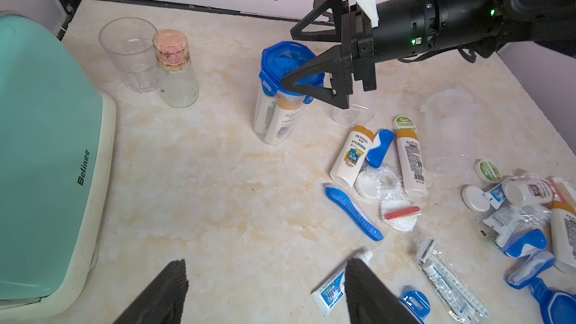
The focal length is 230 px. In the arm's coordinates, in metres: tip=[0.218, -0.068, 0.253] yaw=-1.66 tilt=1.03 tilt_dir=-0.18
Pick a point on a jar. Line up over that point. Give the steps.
Jar: pixel (175, 71)
Spot straight below the gripper: (236, 290)
Offset right in the picture ≈ -0.110 m
Offset up in the picture ≈ 0.263 m
Picture right, in the arm's axes = (cos(yaw), sin(yaw)) = (cos(-1.66), sin(-1.66)) = (-0.089, -0.996)
Picture up, in the arm's axes = (-sin(yaw), cos(yaw)) = (0.996, -0.089)
Move = offset right × picture right + offset up × picture up = -0.110 × (-0.089, -0.996) + 0.263 × (0.996, -0.089) = (0.272, 0.086) m
New position = tip + move = (0.218, -0.068) + (0.272, 0.086) = (0.490, 0.018) m
Length of the move = √(0.272² + 0.086²) = 0.285 m
Lined up to begin with (within 0.02 m)? 0.285 ≥ 0.02, so no
